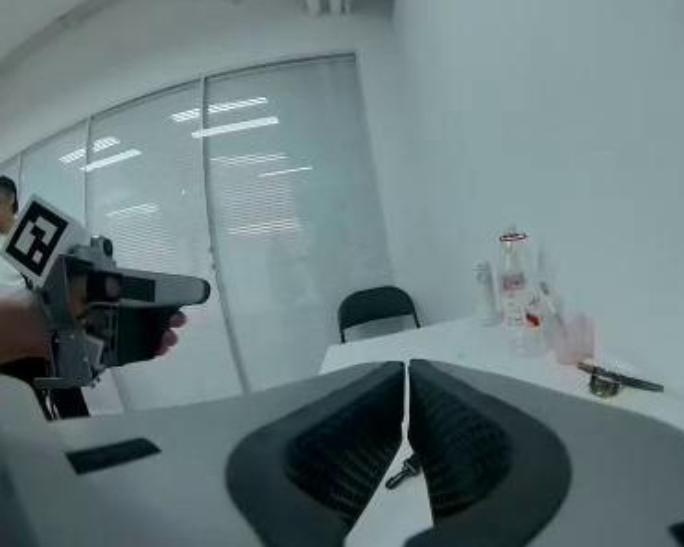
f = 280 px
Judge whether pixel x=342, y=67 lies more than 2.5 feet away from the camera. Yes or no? Yes.
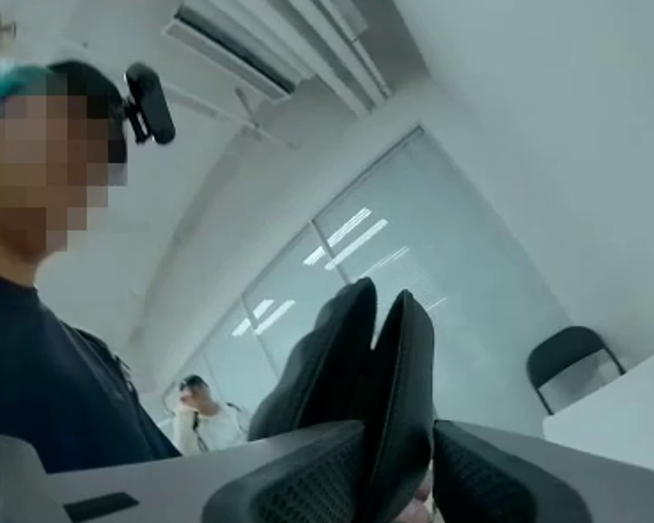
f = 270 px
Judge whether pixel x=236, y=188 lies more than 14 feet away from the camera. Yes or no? No.
